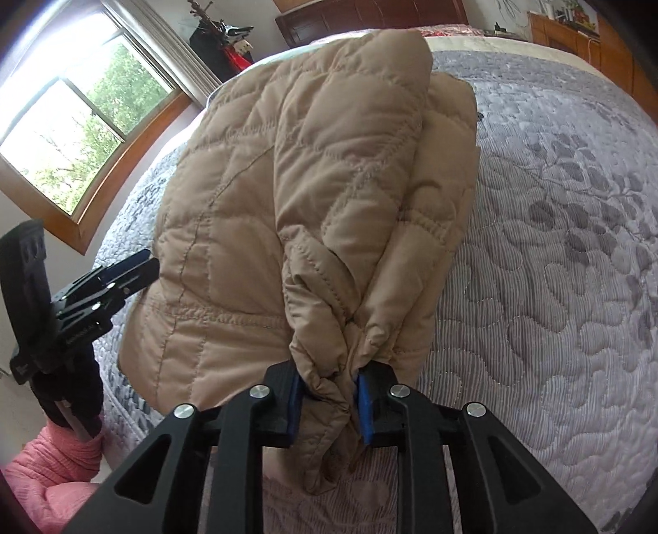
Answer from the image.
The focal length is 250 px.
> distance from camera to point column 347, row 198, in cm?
Approx. 10.1 centimetres
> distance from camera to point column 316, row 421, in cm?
Approx. 9.1 centimetres
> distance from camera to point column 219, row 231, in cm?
Approx. 13.3 centimetres
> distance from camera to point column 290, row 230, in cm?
Approx. 11.7 centimetres
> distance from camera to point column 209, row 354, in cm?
Approx. 12.8 centimetres
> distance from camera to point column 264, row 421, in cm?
Approx. 6.9 centimetres
